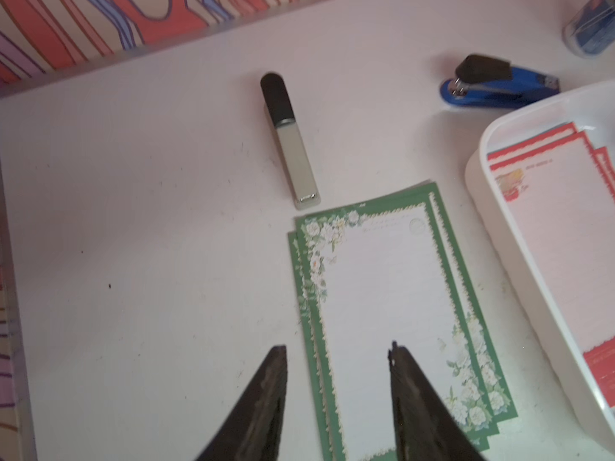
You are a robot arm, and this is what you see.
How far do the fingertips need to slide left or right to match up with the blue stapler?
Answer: Maybe 19.8 centimetres to the right.
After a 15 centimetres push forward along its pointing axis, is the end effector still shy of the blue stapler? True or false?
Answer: true
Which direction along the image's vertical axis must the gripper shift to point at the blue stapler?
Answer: Nudge it up.
